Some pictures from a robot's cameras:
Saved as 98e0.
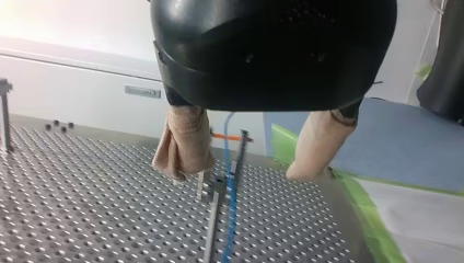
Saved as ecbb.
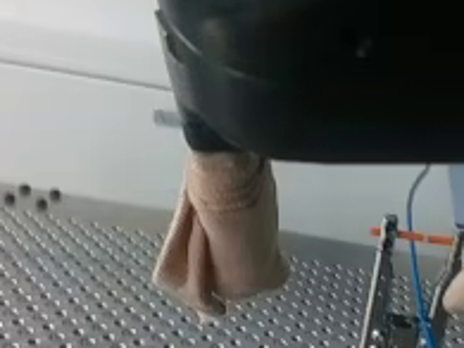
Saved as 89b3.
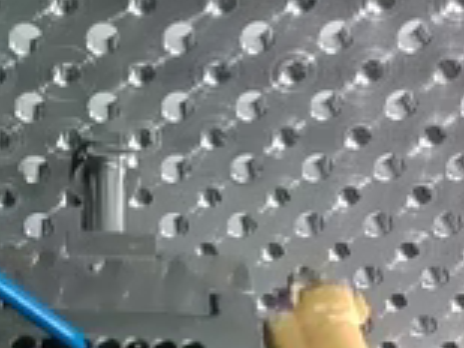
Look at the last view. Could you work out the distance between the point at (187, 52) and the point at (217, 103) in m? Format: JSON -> {"value_m": 0.018}
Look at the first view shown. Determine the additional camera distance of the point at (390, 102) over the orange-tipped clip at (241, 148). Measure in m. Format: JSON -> {"value_m": 0.951}
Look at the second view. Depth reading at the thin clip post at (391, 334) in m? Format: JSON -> {"value_m": 0.280}
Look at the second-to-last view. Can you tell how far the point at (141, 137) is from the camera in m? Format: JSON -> {"value_m": 1.120}
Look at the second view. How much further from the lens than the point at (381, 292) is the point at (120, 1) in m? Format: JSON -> {"value_m": 0.936}
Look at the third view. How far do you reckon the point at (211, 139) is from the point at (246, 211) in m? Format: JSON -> {"value_m": 0.027}
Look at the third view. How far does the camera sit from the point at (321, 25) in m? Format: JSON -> {"value_m": 0.241}
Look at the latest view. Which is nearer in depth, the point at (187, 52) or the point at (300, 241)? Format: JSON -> {"value": "point at (187, 52)"}
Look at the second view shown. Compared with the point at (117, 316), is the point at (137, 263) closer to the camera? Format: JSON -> {"value": false}
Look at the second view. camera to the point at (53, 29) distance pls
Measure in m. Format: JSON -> {"value_m": 1.240}
